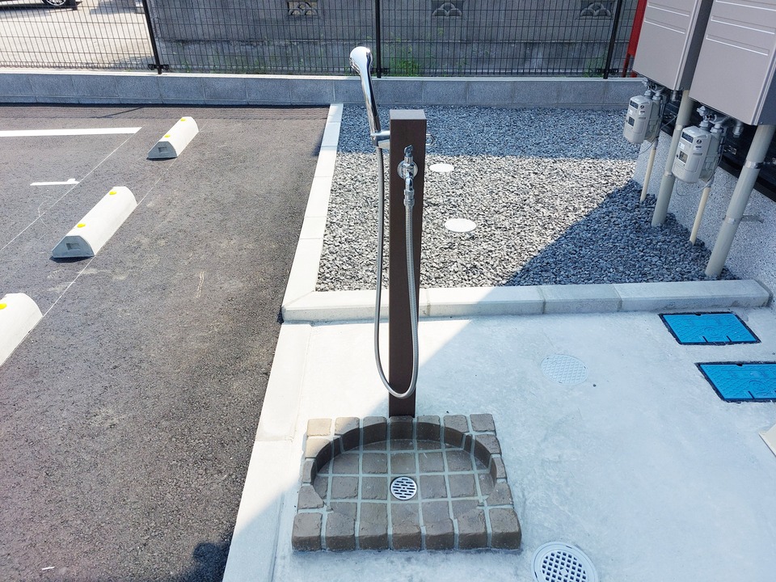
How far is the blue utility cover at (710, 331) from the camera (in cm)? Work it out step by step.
Endpoints: (660, 314), (759, 341)
Physical size ≈ 40.7 cm
Size in the image = √((759 - 660)² + (341 - 314)²) = 103 px
Focal length ≈ 540 px
Distance = focal length · physical size / size in the image = 540 · 40.7 / 103 = 213.4 cm
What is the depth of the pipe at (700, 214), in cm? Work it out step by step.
Endpoints: (708, 183), (690, 243)
Physical size ≈ 29.7 cm
Size in the image = √((708 - 690)² + (243 - 183)²) = 63 px
Distance = focal length · physical size / size in the image = 540 · 29.7 / 63 = 254.6 cm
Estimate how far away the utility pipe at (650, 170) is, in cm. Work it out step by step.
Endpoints: (656, 138), (642, 202)
Physical size ≈ 36.5 cm
Size in the image = √((656 - 642)² + (202 - 138)²) = 66 px
Distance = focal length · physical size / size in the image = 540 · 36.5 / 66 = 298.6 cm
